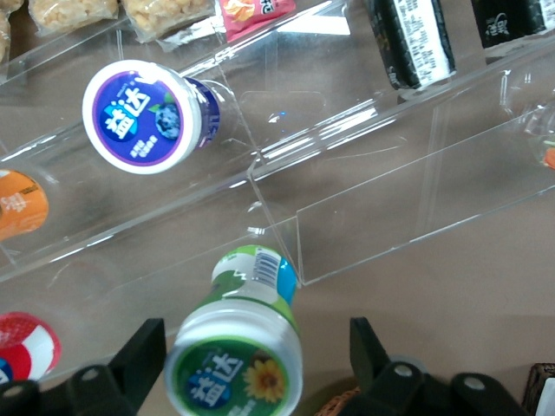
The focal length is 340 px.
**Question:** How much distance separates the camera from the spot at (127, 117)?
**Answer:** Approximately 0.161 m.

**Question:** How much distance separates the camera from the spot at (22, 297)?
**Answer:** Approximately 0.219 m.

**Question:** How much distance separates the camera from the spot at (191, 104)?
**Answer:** Approximately 0.162 m.

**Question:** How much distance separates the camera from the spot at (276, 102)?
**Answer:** Approximately 0.317 m.

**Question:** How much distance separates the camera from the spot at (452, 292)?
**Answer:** Approximately 0.368 m.

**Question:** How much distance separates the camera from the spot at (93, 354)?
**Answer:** Approximately 0.232 m.

